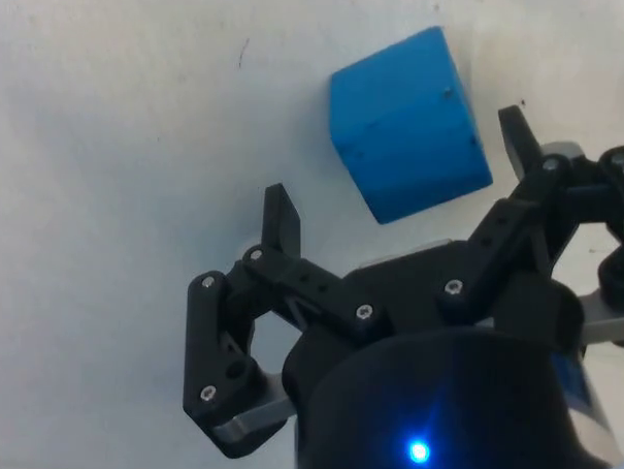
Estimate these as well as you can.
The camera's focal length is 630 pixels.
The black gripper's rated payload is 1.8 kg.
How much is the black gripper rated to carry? 1.8 kg
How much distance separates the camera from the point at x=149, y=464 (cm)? 50.1
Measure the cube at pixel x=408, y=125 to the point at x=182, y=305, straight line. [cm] 20.1
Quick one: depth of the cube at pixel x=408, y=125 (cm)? 23.0
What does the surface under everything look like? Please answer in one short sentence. It is a plain, whitish surface with a few small dark marks.
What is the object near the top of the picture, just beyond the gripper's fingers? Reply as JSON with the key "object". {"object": "blue block"}
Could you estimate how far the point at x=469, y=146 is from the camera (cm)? 23.3
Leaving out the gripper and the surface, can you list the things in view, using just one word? Block
